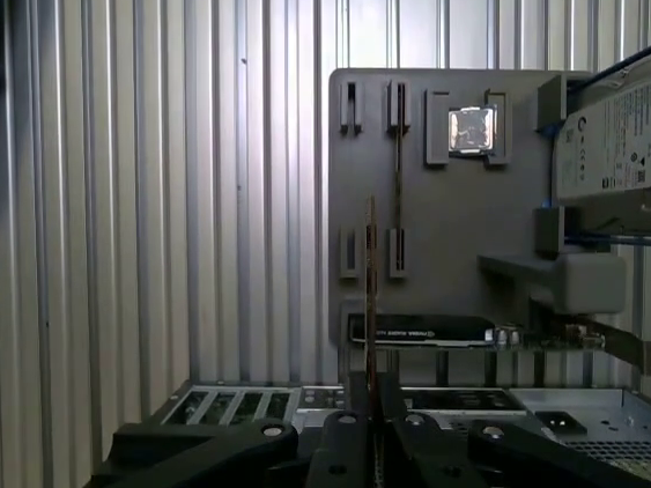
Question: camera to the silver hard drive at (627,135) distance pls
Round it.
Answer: Its depth is about 26 cm.

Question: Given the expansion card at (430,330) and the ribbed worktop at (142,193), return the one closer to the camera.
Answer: The expansion card.

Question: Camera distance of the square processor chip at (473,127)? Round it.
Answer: Close to 33 cm.

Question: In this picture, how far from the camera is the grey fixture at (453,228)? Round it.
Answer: Close to 35 cm.

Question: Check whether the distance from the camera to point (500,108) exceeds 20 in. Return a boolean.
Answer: False

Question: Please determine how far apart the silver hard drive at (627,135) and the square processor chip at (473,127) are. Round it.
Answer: Roughly 10 cm.

